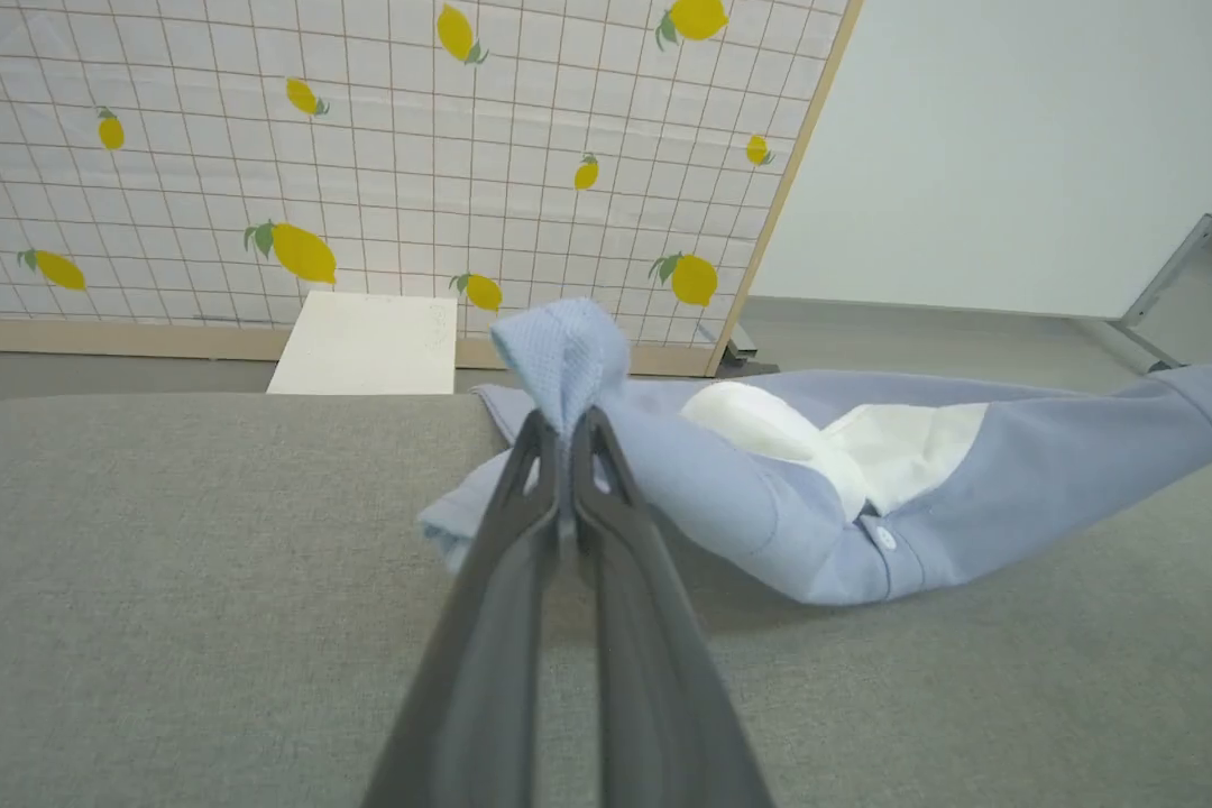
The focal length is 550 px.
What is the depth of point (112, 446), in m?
0.305
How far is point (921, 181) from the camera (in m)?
1.012
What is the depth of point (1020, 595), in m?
0.293
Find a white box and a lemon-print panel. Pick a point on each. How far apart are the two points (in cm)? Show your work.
White box: pixel (365, 341), depth ≈ 74.9 cm
Lemon-print panel: pixel (337, 170), depth ≈ 70.1 cm
Gap in the image plane ≈ 21.9 cm
Depth gap = 74.9 - 70.1 = 4.8 cm
Straight-line distance = √(gap in the image plane² + depth gap²) = √(21.9² + 4.8²) = 22.4 cm
